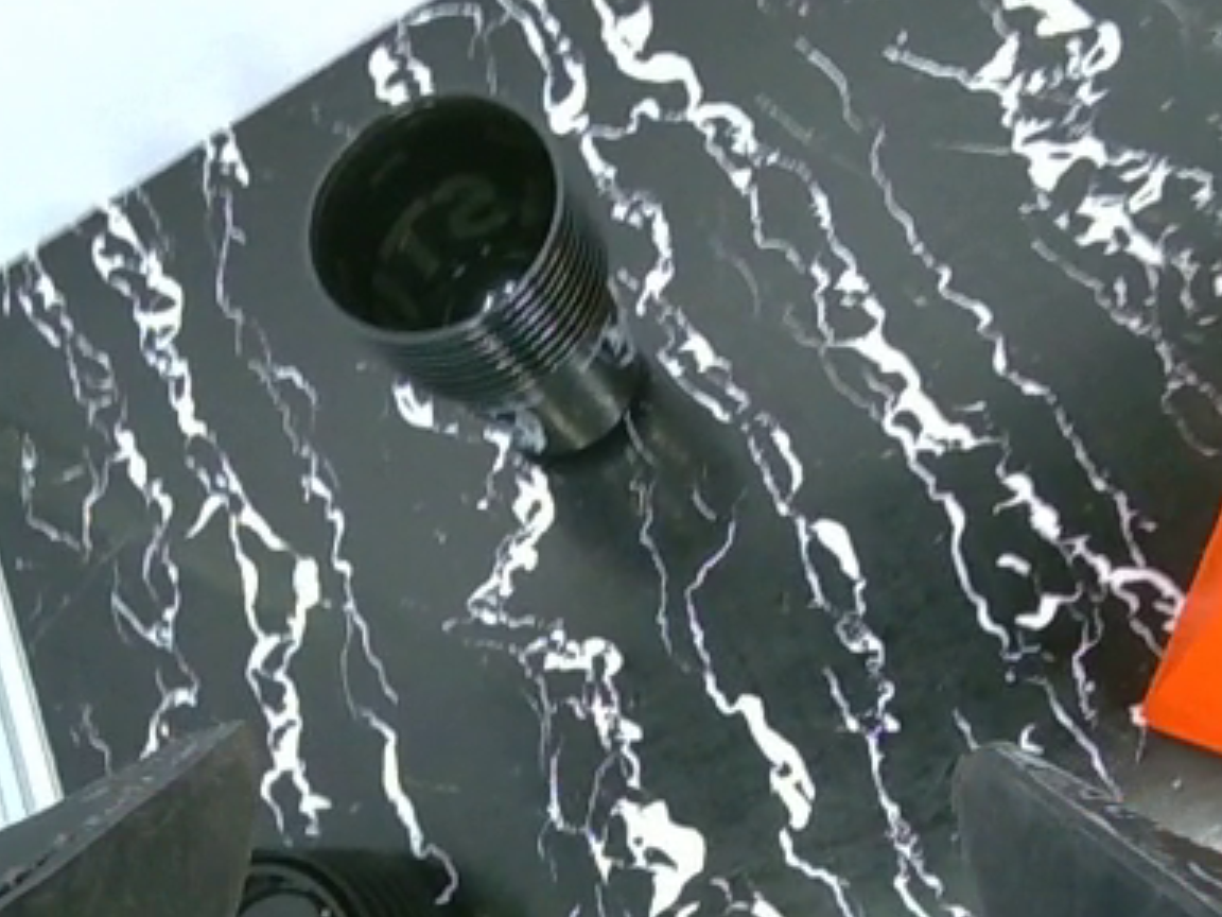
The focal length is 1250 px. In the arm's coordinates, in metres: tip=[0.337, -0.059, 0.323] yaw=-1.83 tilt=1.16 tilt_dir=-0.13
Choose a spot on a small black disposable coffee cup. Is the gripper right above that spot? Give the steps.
Small black disposable coffee cup: at (456, 249)
Spot straight below the gripper: (855, 894)
Offset right in the image: about -0.132 m
Offset up in the image: about 0.231 m
Image right, in the arm's axes = (cos(yaw), sin(yaw)) = (cos(-1.83), sin(-1.83)) = (-0.256, -0.967)
Image up, in the arm's axes = (-sin(yaw), cos(yaw)) = (0.967, -0.256)
Move = offset right * image right + offset up * image up = -0.132 * (-0.256, -0.967) + 0.231 * (0.967, -0.256) = (0.257, 0.069) m
Target = tip + move = (0.337, -0.059) + (0.257, 0.069) = (0.594, 0.010) m
Length of the move = sqrt(0.257^2 + 0.069^2) = 0.266 m
Lined up (within 0.02 m)? 0.266 >= 0.02, so no
